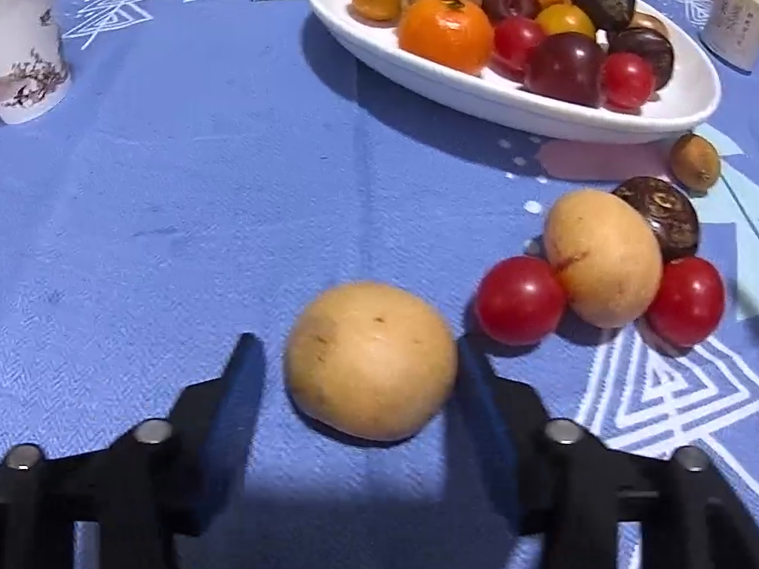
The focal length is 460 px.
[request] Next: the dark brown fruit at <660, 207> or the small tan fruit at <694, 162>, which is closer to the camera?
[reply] The dark brown fruit
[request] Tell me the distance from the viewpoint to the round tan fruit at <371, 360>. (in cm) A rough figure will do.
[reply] 10 centimetres
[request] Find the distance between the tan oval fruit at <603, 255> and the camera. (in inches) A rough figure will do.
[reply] 4 inches
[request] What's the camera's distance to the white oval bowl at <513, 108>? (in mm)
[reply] 161 millimetres
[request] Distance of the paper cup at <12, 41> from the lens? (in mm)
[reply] 173 millimetres
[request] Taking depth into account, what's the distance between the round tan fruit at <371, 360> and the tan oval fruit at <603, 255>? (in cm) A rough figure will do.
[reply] 7 centimetres
